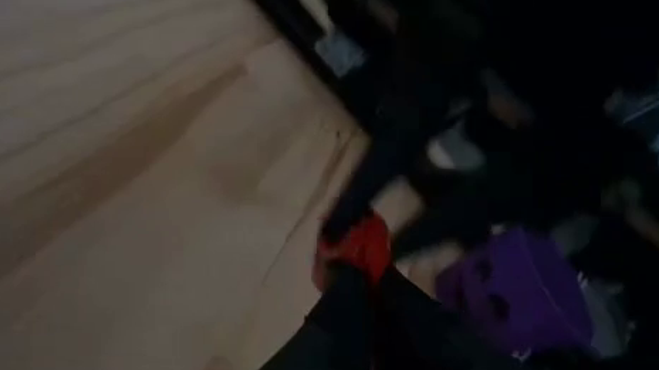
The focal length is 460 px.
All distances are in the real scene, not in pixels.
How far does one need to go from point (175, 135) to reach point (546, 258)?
0.42m

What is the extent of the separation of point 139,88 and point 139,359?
0.20m

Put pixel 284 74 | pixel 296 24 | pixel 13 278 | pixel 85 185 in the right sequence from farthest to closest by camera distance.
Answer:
1. pixel 296 24
2. pixel 284 74
3. pixel 85 185
4. pixel 13 278

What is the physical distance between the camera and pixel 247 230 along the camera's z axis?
13.88 inches

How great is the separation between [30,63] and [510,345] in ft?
1.60

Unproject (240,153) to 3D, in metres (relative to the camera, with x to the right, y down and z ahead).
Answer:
(-0.075, -0.026, 0.393)

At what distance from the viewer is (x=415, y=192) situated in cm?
61.3

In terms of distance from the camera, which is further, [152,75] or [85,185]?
[152,75]

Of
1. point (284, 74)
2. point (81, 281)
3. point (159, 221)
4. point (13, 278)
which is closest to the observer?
point (13, 278)

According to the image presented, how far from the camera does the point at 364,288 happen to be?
0.09 meters

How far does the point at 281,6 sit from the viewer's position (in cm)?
57.0

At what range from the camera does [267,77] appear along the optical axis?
0.49 metres

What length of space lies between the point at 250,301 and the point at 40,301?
0.13 meters

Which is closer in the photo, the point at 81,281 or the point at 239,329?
the point at 81,281

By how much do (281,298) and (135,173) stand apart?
5.36 inches

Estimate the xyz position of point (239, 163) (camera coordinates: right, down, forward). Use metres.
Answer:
(-0.075, -0.017, 0.385)

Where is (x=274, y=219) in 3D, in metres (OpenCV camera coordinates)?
(-0.045, 0.029, 0.381)

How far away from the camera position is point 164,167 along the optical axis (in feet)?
1.06

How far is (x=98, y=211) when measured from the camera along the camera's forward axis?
0.27m

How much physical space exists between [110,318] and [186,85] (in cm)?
21.1

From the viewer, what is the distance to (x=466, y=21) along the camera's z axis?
0.16 m

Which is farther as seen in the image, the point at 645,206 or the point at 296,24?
the point at 296,24

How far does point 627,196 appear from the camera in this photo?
0.497 ft
